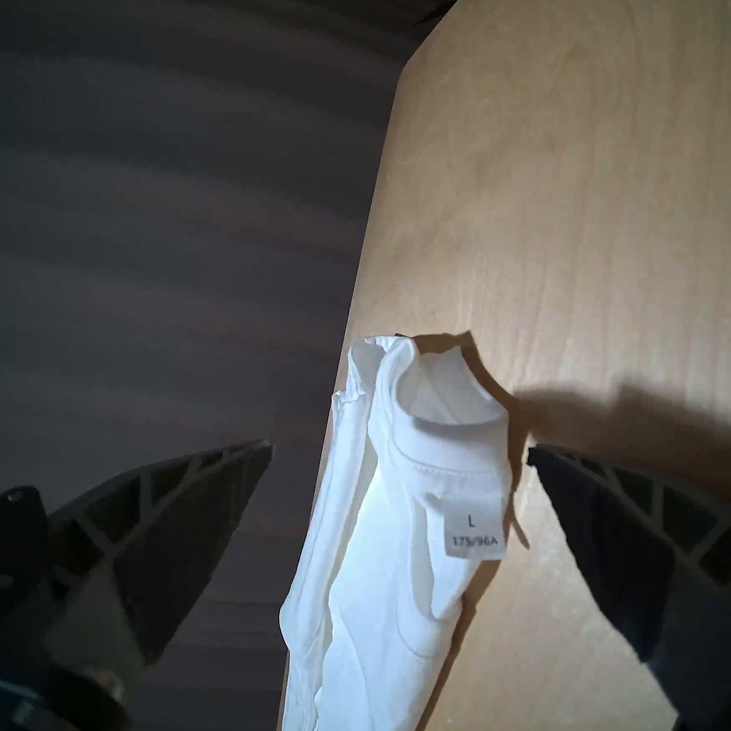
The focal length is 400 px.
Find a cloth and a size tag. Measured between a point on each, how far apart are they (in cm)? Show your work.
Cloth: pixel (420, 436), depth ≈ 14.8 cm
Size tag: pixel (471, 522), depth ≈ 14.1 cm
Gap in the image plane ≈ 3.5 cm
Depth gap = 14.8 − 14.1 = 0.7 cm
Straight-line distance = √(gap in the image plane² + depth gap²) = √(3.5² + 0.7²) = 3.6 cm
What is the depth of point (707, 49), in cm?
9.2
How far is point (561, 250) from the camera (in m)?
0.142
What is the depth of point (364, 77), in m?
0.848
